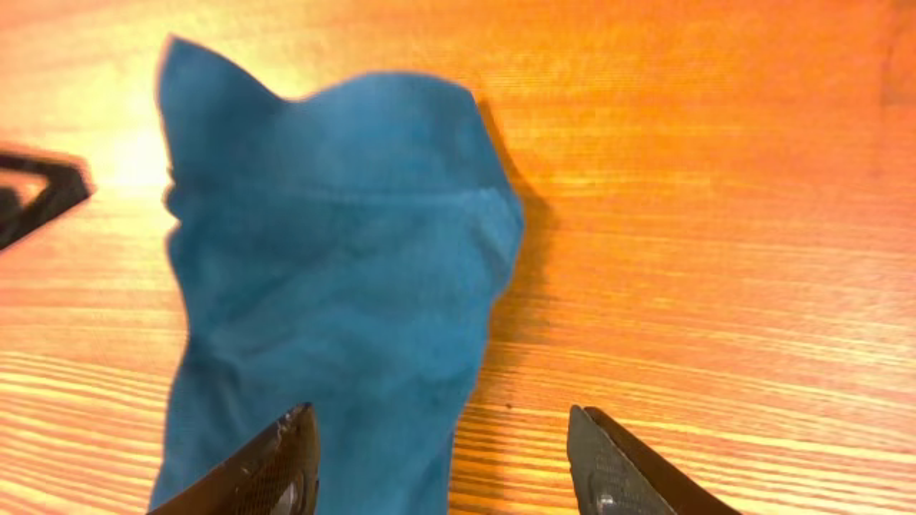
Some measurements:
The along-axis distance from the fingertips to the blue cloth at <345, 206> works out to 197 mm.
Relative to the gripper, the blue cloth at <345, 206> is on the left.
